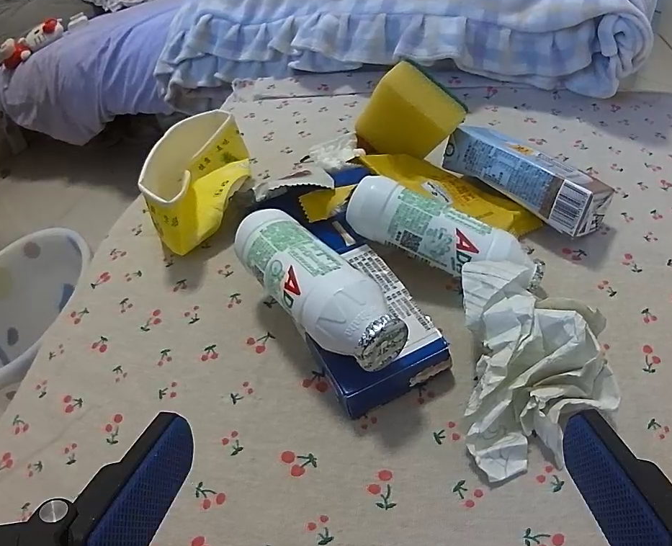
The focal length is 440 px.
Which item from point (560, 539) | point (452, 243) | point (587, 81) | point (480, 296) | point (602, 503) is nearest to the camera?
point (602, 503)

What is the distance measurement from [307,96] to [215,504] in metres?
0.44

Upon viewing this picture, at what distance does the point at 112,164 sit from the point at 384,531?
1304 millimetres

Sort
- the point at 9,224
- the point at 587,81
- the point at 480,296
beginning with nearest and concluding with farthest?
1. the point at 480,296
2. the point at 587,81
3. the point at 9,224

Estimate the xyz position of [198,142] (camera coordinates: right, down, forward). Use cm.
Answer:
(-11.3, -10.5, 33.8)

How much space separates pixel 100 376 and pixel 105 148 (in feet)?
4.23

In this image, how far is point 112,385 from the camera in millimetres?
239

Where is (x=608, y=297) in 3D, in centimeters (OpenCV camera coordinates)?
(16.5, 1.4, 23.3)

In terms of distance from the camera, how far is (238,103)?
0.51 metres

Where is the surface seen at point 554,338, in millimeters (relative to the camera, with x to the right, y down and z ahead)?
(95, 29, 177)

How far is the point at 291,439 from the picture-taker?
8.01 inches

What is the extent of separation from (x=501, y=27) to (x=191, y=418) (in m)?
0.44

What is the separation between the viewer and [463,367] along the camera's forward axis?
8.60 inches

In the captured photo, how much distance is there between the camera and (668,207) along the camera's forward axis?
0.28 meters

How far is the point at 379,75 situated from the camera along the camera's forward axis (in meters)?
0.48

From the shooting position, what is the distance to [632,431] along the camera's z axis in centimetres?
17.2

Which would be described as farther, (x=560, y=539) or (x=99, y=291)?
(x=99, y=291)

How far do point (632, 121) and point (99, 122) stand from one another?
1115mm

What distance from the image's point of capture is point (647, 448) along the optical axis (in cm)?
16.3

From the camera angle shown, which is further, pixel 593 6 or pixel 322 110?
pixel 322 110

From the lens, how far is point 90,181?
3.730 ft

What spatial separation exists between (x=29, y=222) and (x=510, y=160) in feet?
4.17
